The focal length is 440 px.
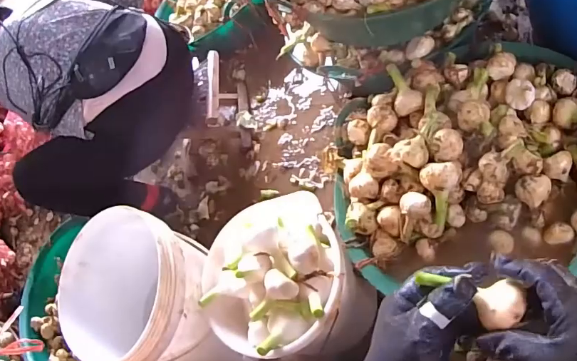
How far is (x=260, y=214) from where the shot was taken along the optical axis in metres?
0.829

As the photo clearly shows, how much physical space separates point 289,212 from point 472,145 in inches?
13.41

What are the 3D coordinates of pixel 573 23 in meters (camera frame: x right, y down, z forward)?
(0.512, -0.273, 0.634)

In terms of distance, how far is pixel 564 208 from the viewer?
0.634m

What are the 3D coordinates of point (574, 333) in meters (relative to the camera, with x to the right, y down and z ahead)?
(0.197, 0.121, 0.255)

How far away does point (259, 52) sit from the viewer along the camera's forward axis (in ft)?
4.785

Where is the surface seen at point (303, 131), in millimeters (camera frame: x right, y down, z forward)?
(41, -135, 1208)

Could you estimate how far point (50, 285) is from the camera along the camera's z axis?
1.195 metres

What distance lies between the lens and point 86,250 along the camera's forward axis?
0.815m

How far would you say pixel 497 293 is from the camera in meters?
0.316

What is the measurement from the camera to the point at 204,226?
117.9cm

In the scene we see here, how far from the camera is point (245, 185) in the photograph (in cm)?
122.5

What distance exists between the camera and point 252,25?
55.83 inches
